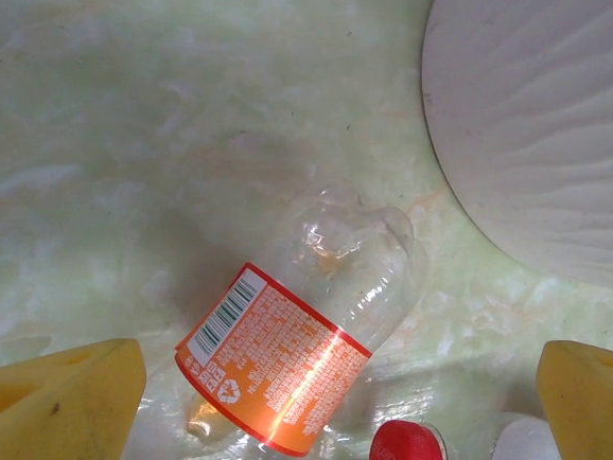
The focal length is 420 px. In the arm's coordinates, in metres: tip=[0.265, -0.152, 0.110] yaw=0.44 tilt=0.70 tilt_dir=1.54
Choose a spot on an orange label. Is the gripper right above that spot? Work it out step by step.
Orange label: at (287, 359)
Spot straight below the gripper: (296, 310)
Offset right in the image ~ -0.003 m
Offset up in the image ~ -0.015 m
Image right, in the arm's axes = (cos(yaw), sin(yaw)) = (cos(0.44), sin(0.44)) = (0.905, 0.426)
Image up, in the arm's axes = (-sin(yaw), cos(yaw)) = (-0.426, 0.905)
Move = offset right * image right + offset up * image up = -0.003 * (0.905, 0.426) + (-0.015) * (-0.426, 0.905) = (0.004, -0.015) m
Goal = tip + move = (0.265, -0.152) + (0.004, -0.015) = (0.269, -0.167) m
Length of the move = sqrt(0.004**2 + (-0.015)**2) = 0.016 m
Lined up (within 0.02 m)? 0.016 < 0.02, so yes
